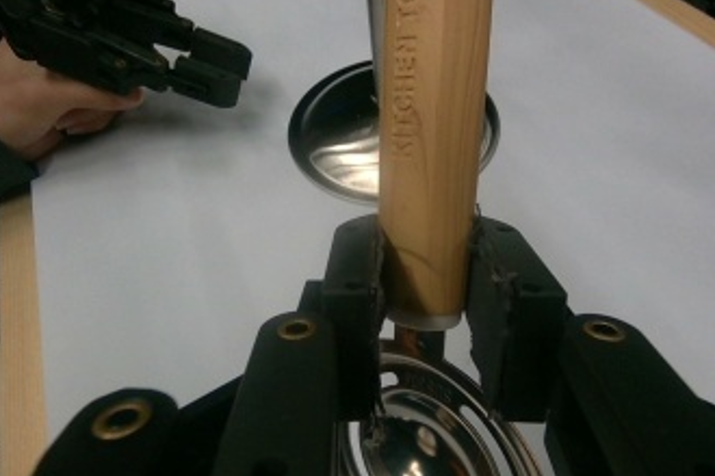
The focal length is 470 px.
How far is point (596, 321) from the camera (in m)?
0.074
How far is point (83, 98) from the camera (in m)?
0.296
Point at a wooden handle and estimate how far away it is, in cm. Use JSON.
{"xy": [438, 5], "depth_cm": 8.7}
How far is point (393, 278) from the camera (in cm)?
10.2
